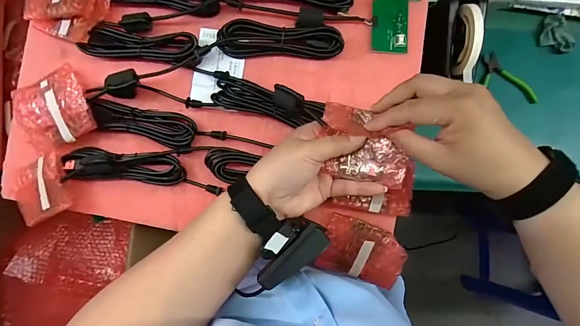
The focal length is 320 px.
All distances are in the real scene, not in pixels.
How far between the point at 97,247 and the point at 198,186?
1.537 feet

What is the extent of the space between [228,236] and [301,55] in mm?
233

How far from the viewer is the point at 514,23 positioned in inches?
23.32

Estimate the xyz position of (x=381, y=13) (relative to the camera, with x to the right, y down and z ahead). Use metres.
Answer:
(0.111, -0.181, 0.391)

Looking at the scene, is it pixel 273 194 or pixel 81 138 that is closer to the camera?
pixel 273 194

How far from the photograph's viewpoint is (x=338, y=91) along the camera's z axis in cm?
38.6

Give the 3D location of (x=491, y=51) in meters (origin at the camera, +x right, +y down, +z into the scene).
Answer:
(0.376, -0.209, 0.602)

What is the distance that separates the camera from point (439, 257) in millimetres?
1358

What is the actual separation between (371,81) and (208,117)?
0.20 m

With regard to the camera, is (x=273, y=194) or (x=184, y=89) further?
(x=184, y=89)

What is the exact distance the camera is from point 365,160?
0.31m

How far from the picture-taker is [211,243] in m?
0.28

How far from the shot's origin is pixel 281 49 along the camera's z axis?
1.273 feet

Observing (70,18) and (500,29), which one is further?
(500,29)

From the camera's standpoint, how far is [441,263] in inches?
53.31

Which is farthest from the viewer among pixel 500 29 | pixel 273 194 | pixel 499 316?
pixel 499 316

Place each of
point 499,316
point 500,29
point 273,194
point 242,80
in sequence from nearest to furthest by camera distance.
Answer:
1. point 273,194
2. point 242,80
3. point 500,29
4. point 499,316

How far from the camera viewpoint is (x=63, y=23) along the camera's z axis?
403 mm

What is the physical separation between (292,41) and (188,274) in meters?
0.28

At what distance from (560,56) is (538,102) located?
0.315 ft

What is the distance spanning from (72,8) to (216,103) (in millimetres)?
211

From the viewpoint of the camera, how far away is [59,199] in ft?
1.24

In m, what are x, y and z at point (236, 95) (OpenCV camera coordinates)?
(-0.064, -0.080, 0.380)
